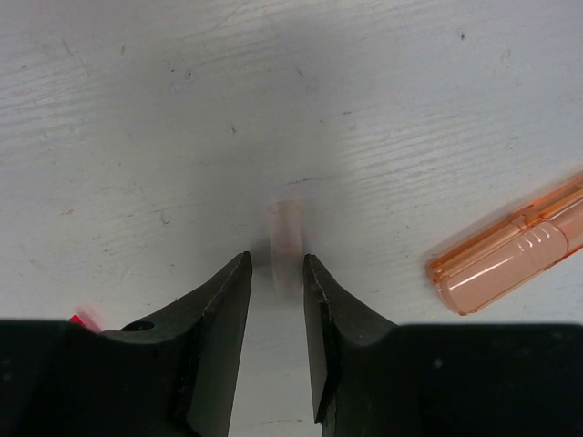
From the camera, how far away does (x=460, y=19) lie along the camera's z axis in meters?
0.112

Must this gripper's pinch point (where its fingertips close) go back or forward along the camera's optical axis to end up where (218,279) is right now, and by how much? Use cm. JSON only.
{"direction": "back", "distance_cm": 3.8}

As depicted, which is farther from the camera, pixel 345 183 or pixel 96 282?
pixel 96 282

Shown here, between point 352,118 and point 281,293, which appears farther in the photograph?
point 281,293

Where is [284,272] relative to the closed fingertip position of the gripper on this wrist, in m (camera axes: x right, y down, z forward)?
(0.003, 0.004, 0.005)

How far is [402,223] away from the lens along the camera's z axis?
0.469ft

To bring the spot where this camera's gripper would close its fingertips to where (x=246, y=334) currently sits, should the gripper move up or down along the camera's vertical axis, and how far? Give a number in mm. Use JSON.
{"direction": "down", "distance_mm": 36}

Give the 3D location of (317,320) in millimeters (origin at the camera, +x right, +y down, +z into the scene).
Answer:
(7, 25, 94)

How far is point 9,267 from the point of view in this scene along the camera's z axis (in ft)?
0.514

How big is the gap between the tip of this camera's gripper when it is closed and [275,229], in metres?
0.015

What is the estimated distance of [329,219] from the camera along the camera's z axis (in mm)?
143

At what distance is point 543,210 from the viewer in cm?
13.1

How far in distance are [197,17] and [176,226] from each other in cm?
7.7

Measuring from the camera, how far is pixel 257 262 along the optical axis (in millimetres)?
152

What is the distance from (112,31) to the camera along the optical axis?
0.116m

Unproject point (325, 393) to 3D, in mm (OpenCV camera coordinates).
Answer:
(7, 37, 78)

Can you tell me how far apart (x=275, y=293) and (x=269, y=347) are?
3.2 centimetres

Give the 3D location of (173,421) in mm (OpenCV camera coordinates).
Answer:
(-22, 37, 66)

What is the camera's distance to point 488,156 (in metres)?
0.131

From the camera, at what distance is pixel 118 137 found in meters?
0.131

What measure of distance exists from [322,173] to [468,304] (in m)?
0.080

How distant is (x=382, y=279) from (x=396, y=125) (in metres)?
0.066

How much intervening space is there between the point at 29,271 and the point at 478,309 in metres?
0.195

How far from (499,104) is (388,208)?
5.3 cm

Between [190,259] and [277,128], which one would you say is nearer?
[277,128]
